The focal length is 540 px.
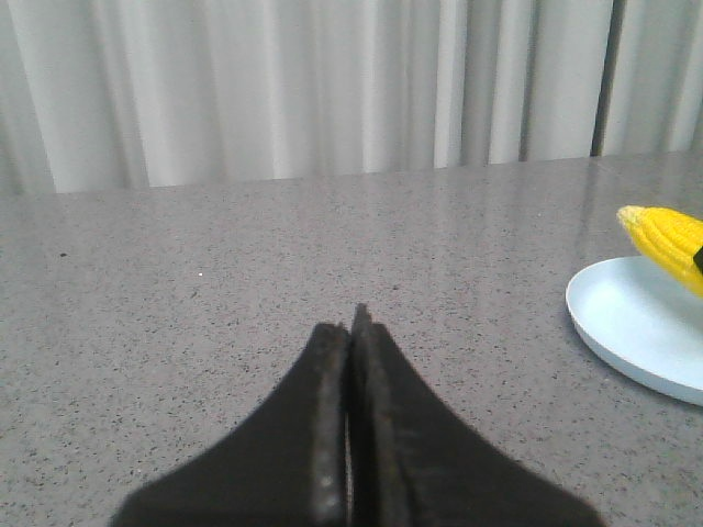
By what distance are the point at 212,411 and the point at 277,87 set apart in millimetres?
492

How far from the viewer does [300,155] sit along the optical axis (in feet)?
2.560

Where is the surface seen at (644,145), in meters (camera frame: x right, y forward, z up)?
(0.451, 0.839, 0.145)

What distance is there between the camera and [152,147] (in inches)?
29.29

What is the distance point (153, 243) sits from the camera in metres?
0.591

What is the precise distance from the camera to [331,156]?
0.797 meters

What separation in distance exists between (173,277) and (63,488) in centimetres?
24.1

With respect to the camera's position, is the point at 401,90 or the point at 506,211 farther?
the point at 401,90

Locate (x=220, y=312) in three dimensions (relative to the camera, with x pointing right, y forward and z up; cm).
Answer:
(-11.2, 45.8, -6.2)

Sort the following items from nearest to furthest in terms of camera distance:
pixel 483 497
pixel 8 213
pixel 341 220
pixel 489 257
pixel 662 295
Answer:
pixel 483 497, pixel 662 295, pixel 489 257, pixel 341 220, pixel 8 213

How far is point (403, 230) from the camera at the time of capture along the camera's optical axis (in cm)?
60.1

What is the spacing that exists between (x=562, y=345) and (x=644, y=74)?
0.572 metres

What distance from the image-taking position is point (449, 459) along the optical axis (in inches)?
2.73

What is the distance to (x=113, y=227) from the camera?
2.085 ft

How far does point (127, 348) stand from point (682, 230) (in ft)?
1.405

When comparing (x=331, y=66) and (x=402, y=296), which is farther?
(x=331, y=66)

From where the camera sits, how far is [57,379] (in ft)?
1.266

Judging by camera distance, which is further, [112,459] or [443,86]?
[443,86]

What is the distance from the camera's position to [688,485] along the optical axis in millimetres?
287

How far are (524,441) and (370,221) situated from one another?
0.348 m

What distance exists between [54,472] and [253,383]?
0.124 metres

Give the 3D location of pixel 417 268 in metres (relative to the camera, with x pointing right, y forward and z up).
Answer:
(0.063, 0.517, -0.028)

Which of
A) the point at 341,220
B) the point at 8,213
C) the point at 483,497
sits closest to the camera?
the point at 483,497
